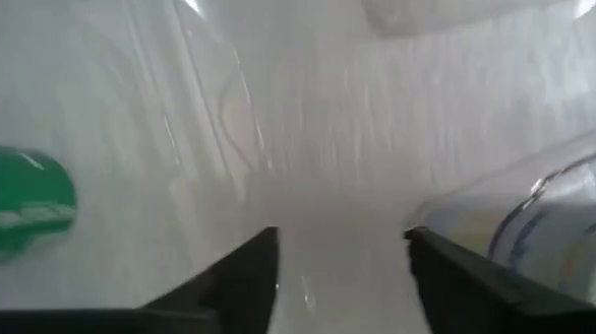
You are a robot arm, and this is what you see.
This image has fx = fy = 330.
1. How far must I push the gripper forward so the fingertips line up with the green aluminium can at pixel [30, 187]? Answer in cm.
about 6 cm
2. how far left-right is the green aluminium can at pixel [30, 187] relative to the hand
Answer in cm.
left: 16 cm
